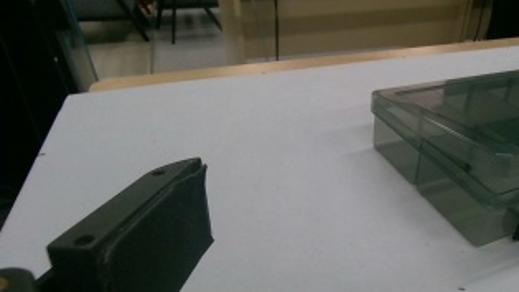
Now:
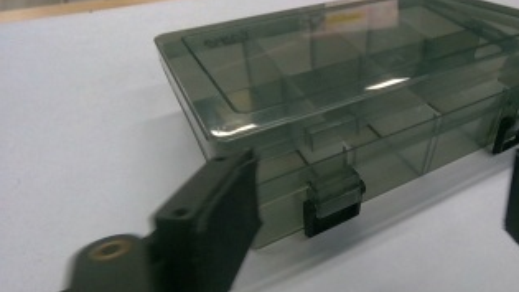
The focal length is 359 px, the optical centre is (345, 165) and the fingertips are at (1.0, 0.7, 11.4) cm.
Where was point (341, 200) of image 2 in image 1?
out of view
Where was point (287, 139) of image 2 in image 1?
out of view
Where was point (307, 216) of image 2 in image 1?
out of view
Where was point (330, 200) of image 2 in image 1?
out of view
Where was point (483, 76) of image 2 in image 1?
out of view
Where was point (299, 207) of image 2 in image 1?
[508, 216]
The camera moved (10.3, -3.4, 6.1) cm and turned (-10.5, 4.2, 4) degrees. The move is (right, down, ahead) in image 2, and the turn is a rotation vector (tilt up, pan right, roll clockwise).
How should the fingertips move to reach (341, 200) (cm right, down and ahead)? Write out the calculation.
Same point in image 1: out of view, so can't triangulate
Estimated depth ≈ 15.0 cm
Right of the camera = (x - centre x) × depth / focal length = (341 - 345) × 15.0 / 359 = -0.2 cm
Down from the camera = (y - centre y) × depth / focal length = (200 - 165) × 15.0 / 359 = 1.5 cm
From the fingertips = (right, down, depth) - fingertips = (-0.2, 1.5, 15.0) - (1.0, 0.7, 11.4) = (-1.2, 0.8, 3.6) cm
Between the fingers? no
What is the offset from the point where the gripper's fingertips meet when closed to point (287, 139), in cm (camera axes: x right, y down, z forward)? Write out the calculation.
Same point in image 1: out of view, so can't triangulate
Estimated depth ≈ 13.0 cm
Right of the camera = (x - centre x) × depth / focal length = (287 - 345) × 13.0 / 359 = -2.1 cm
Down from the camera = (y - centre y) × depth / focal length = (139 - 165) × 13.0 / 359 = -0.9 cm
From the fingertips = (right, down, depth) - fingertips = (-2.1, -0.9, 13.0) - (1.0, 0.7, 11.4) = (-3.1, -1.6, 1.6) cm
Between the fingers? no
